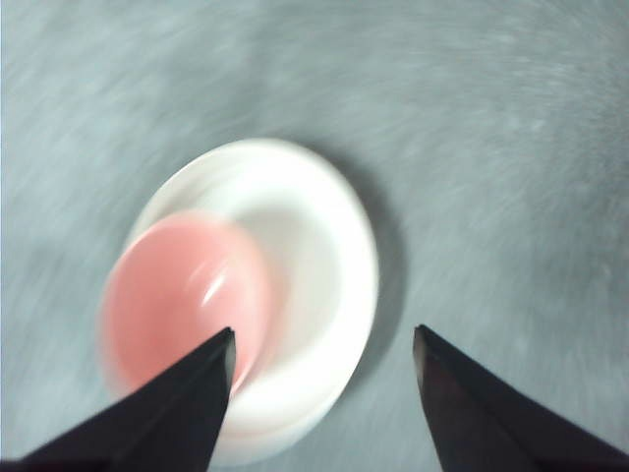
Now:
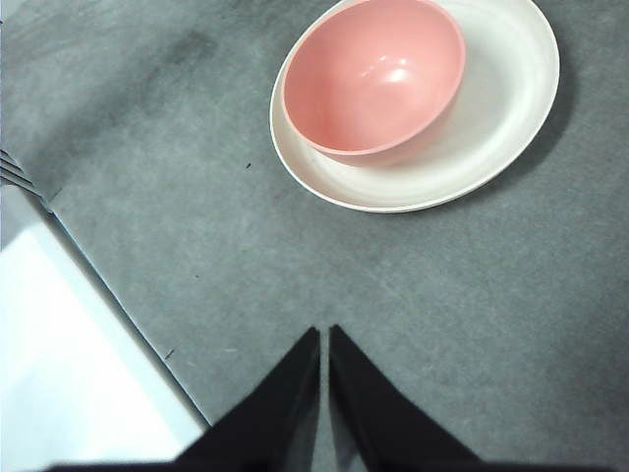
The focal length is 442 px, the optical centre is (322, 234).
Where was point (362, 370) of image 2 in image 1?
on the gripper
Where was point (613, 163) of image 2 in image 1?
[461, 334]
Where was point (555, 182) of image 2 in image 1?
[411, 368]
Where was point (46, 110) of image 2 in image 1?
out of view
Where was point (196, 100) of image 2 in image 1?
[58, 327]
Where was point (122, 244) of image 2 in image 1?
out of view
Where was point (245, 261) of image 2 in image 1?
out of view
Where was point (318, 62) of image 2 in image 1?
[138, 293]
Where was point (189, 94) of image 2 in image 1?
[51, 322]
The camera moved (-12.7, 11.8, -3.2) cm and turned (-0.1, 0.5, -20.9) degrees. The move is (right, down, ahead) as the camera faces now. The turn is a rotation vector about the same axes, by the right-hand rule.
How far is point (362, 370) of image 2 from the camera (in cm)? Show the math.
Match in image 1: it moves with the camera, so can't triangulate
Estimated depth ≈ 9.4 cm
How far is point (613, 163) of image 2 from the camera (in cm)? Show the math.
Match in image 1: (461, 334)
Lens distortion: small
Corrected for the turn = (461, 334) rotated by (0.1, -0.5, 20.9) degrees = (412, 375)
Shift in y = 375 - 163 = 212 px
Pixels from centre = 375 - 234 = 141 px
Depth = (focal length × move down - pixels from centre × move ahead) / shift = (442 × 11.8 - 141 × (-3.2)) / 212 = (5215.6 - (-451.2)) / 212 = 5666.8 / 212 = 26.7 cm
